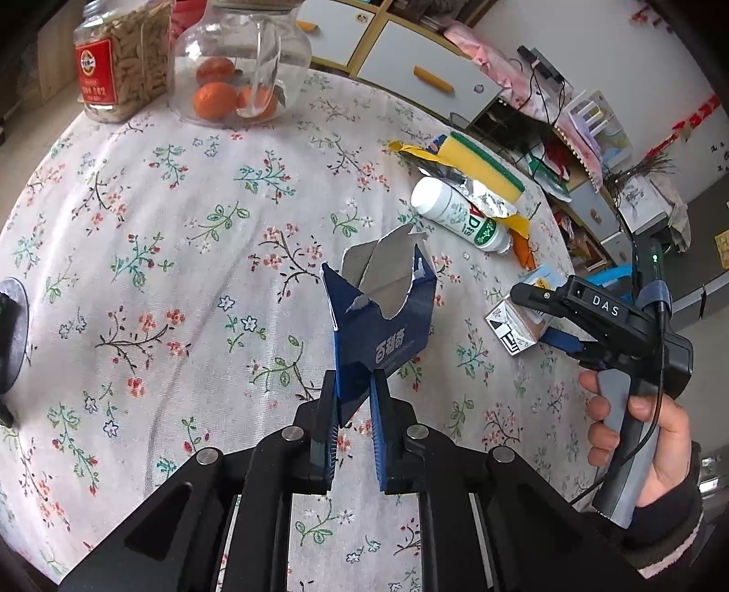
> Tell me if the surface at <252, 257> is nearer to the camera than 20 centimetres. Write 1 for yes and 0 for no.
1
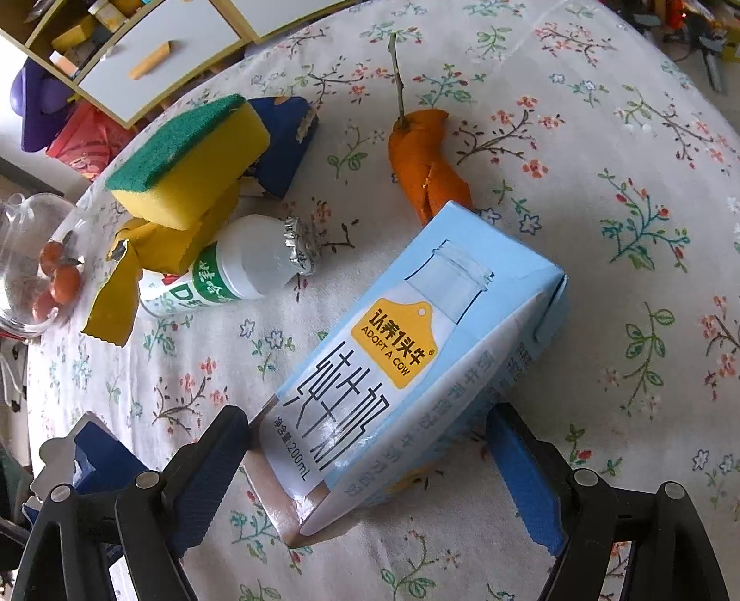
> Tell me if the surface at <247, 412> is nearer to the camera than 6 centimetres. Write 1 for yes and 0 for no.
0
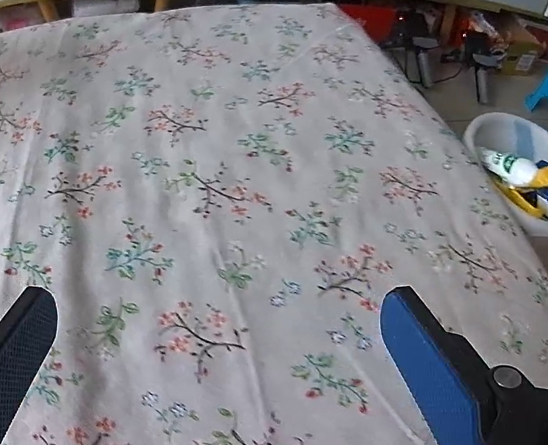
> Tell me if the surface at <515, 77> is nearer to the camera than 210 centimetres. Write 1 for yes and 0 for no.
1
